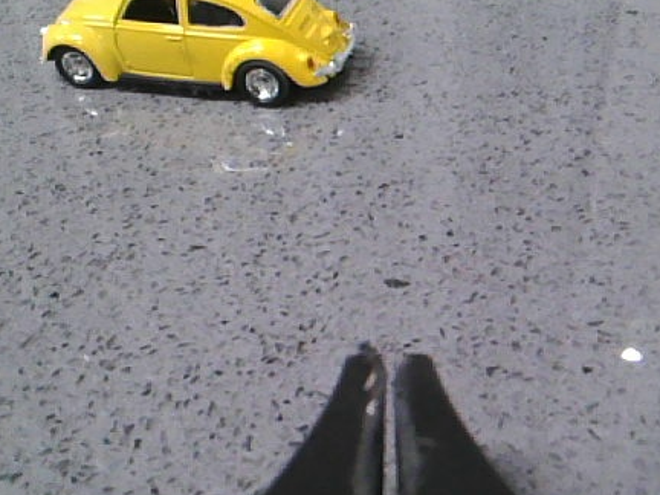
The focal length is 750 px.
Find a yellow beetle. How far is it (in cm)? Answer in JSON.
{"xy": [207, 14], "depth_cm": 24.8}
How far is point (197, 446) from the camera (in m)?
0.155
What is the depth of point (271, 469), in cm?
15.0
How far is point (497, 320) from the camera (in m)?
0.179
